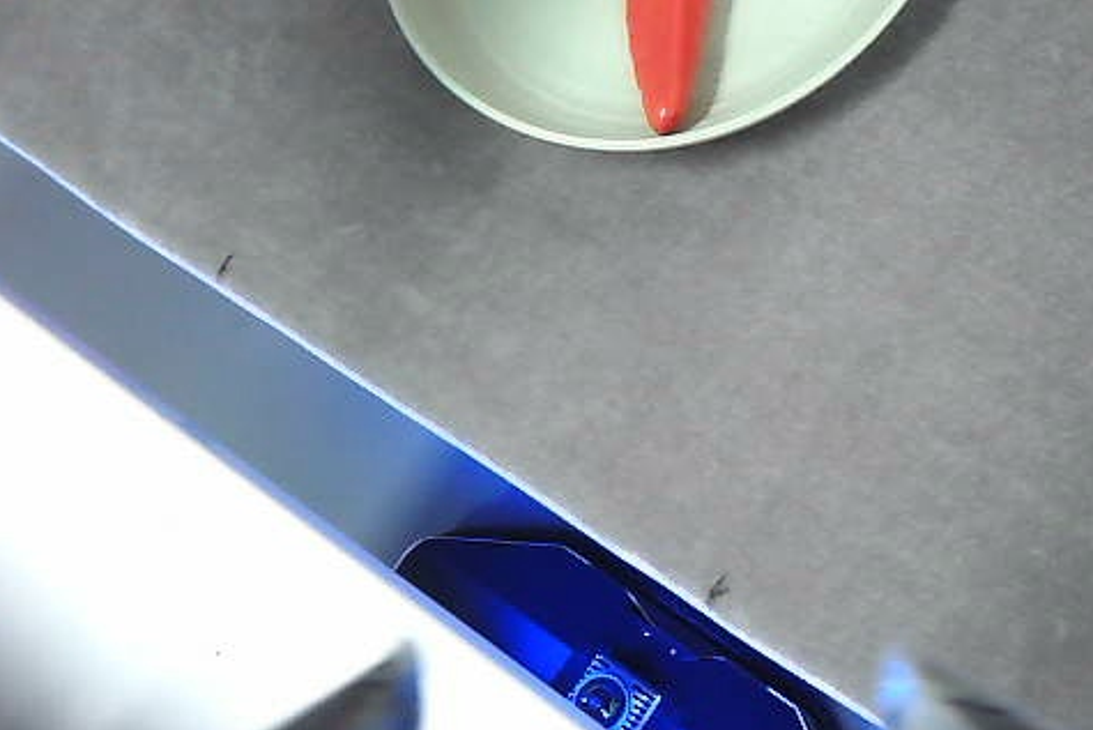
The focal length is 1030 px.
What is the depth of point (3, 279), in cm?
41.8
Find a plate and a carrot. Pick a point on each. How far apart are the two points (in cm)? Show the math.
Plate: pixel (509, 10), depth ~ 37.6 cm
Carrot: pixel (673, 63), depth ~ 33.4 cm
Offset in the image plane ~ 6.8 cm
Depth offset = 37.6 - 33.4 = 4.2 cm
Total distance = sqrt(offset in the image plane**2 + depth offset**2) = sqrt(6.8**2 + 4.2**2) = 8.0 cm
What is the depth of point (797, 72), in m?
0.337
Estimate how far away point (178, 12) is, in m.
0.405
